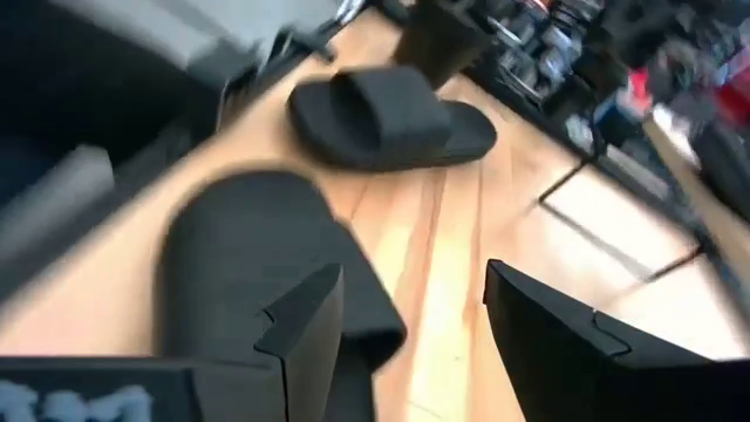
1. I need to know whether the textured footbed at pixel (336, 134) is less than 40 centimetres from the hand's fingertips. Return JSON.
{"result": true}
